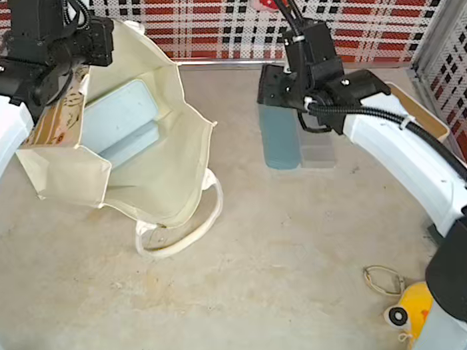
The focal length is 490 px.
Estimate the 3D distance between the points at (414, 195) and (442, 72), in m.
0.795
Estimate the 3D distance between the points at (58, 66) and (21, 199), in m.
0.479
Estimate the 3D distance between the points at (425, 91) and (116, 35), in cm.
85.6
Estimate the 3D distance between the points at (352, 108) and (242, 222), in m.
0.442
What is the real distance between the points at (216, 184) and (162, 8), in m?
0.513
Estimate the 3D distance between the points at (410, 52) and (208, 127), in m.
0.721
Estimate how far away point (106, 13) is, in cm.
117.6
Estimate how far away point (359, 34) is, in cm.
122.7
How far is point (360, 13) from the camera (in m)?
1.176
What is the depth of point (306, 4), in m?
1.164
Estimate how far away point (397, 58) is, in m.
1.257
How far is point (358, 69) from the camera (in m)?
1.258
